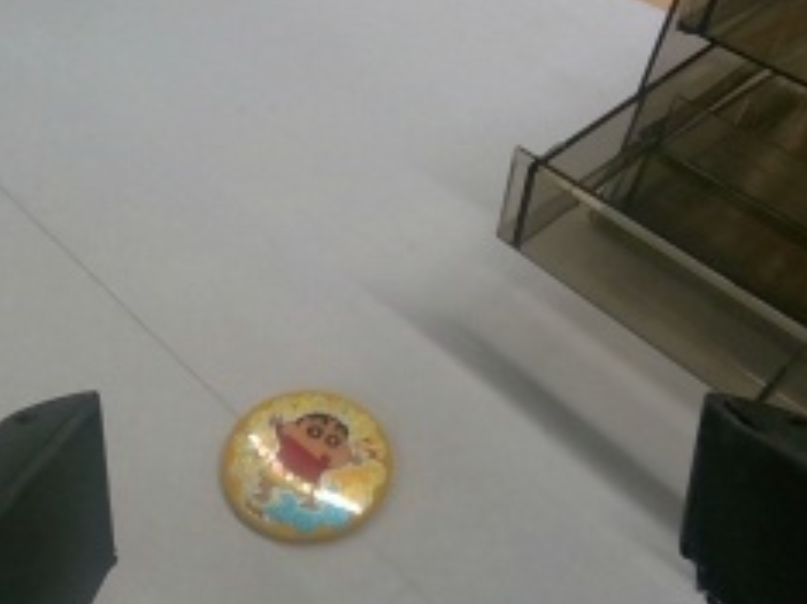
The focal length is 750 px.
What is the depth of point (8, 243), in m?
0.246
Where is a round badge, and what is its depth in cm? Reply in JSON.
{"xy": [308, 453], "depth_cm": 19.3}
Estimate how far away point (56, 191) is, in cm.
26.2
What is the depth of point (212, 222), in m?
0.255
